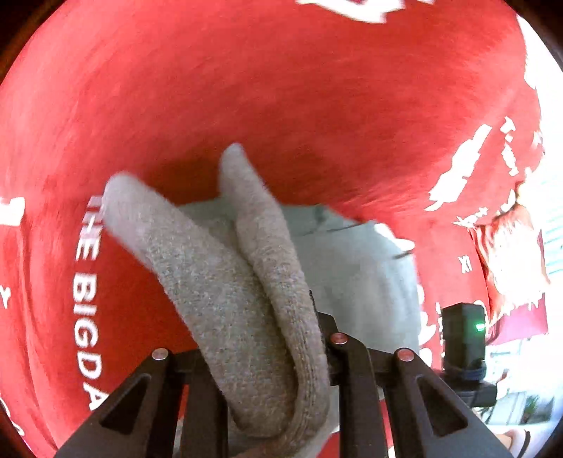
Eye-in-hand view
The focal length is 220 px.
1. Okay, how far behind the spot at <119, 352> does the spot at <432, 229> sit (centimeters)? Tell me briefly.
Approximately 30.2 cm.
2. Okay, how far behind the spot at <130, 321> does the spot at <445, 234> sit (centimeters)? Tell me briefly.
Approximately 31.9 cm.
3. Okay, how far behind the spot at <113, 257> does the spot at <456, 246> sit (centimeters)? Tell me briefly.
Approximately 33.2 cm.
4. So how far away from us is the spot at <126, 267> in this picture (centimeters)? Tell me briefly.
Close to 17.7 cm.
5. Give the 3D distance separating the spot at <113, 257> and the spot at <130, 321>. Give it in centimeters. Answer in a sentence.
They're about 6.7 cm apart.
